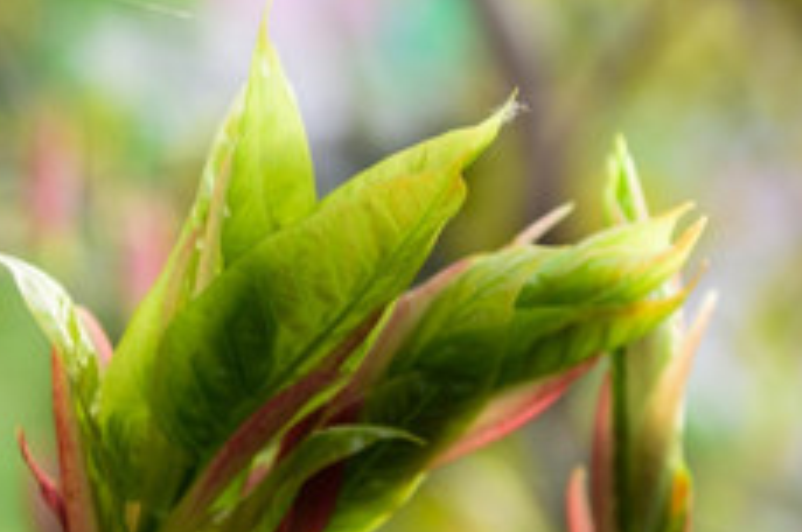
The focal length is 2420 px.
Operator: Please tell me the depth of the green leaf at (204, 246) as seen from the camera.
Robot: 14.0 cm
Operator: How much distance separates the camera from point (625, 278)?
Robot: 14.1 cm
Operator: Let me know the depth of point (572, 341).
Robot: 14.4 cm
